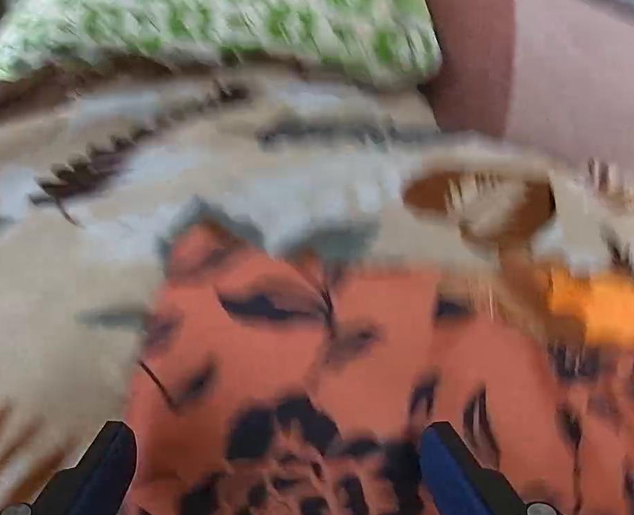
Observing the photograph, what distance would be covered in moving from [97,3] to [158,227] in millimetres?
307

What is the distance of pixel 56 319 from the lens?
0.590 ft

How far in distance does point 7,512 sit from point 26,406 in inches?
4.04

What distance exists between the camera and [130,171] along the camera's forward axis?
0.943ft

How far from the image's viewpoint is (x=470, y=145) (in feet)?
1.295

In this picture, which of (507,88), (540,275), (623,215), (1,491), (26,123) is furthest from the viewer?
(507,88)

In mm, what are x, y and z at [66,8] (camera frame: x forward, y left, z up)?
(353, 259, 285)

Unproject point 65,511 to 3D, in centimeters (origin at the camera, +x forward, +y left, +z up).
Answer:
(6.2, 4.8, -4.8)

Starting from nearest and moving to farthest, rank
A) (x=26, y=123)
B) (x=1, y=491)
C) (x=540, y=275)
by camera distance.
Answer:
(x=1, y=491), (x=540, y=275), (x=26, y=123)

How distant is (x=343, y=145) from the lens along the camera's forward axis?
0.333 metres

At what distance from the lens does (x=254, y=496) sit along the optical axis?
4.18 inches

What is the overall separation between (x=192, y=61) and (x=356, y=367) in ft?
1.083

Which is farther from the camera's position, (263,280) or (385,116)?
(385,116)

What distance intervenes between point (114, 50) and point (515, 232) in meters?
0.393

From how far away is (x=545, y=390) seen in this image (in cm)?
13.7

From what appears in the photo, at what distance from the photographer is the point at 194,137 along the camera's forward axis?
1.046 ft

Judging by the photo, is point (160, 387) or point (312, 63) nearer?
point (160, 387)

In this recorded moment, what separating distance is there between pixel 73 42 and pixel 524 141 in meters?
0.494

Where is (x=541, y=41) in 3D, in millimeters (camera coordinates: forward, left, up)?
(389, -253, 246)

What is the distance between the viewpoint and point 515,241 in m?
0.270

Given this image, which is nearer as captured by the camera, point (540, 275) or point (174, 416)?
point (174, 416)

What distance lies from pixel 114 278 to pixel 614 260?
337mm

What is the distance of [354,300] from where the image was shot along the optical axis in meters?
0.153
